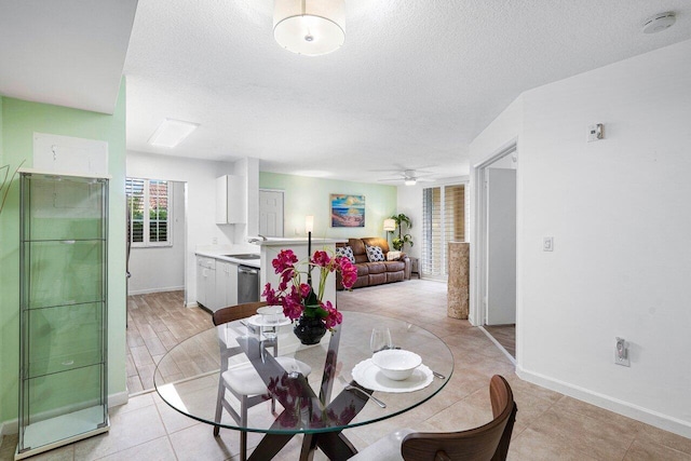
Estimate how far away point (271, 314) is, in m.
2.131
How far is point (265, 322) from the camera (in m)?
2.031
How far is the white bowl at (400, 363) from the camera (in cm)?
146.7
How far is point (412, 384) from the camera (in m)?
1.382
